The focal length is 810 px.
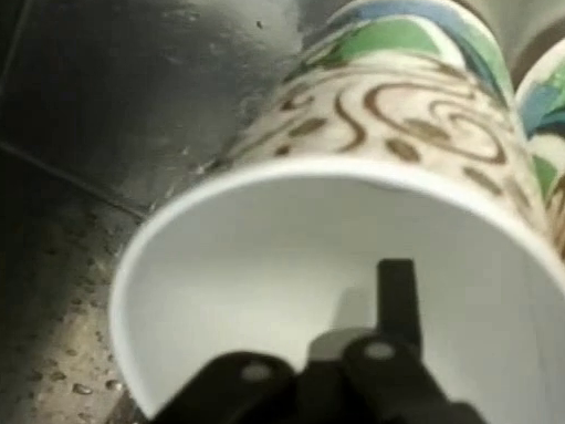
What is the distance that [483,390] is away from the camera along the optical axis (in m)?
0.16

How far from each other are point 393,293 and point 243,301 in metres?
0.04

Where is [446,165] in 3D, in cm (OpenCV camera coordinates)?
(2.5, -0.7, 12.1)

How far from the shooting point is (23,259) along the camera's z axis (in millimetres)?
246

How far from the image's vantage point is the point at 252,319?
0.570 ft

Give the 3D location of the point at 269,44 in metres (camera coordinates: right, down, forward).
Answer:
(-0.003, -0.049, 0.240)

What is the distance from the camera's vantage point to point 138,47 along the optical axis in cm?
24.5

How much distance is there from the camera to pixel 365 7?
0.21 metres

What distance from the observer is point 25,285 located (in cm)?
23.9

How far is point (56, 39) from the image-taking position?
0.813 ft

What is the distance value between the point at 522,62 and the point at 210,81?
9.3 centimetres

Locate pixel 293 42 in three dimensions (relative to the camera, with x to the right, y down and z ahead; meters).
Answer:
(0.004, -0.049, 0.238)

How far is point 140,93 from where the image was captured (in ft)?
0.83

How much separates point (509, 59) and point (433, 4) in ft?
0.12

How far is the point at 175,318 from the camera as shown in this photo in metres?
0.15
